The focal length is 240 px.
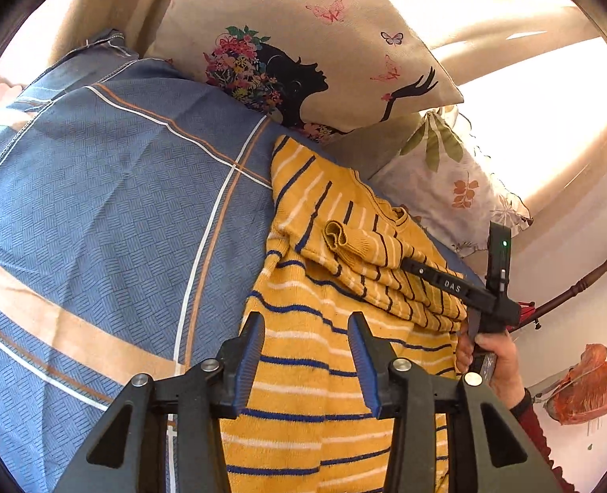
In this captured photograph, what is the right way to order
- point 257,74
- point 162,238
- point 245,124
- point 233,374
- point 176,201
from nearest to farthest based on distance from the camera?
point 233,374, point 162,238, point 176,201, point 257,74, point 245,124

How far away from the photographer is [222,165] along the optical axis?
227 mm

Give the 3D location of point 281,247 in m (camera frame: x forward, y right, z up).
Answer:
(0.206, -0.019, -0.001)

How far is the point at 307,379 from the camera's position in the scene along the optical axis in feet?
0.484

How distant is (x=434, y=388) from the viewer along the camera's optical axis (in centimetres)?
6.3

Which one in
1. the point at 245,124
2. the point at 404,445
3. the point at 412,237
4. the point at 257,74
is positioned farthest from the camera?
the point at 412,237

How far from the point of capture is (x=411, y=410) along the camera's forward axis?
0.051m

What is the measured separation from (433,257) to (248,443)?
44.1 centimetres

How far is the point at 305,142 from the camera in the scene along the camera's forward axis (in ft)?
1.154

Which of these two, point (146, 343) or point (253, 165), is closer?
point (146, 343)

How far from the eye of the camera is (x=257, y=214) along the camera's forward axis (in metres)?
0.228

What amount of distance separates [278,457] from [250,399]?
0.146 feet

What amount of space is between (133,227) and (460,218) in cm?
58.6

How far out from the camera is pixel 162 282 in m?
0.142

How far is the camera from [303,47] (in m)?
0.201

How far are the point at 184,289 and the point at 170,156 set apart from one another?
0.125 metres

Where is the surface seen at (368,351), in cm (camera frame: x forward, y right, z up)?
(8.3, 2.4, -3.9)

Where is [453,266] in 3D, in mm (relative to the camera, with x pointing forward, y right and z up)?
(525, 376, -49)

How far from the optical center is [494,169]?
427 millimetres

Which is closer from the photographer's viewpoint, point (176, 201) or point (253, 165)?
point (176, 201)

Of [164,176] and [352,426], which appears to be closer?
[352,426]

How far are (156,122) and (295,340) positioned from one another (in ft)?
0.785

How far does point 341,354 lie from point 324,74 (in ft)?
0.986
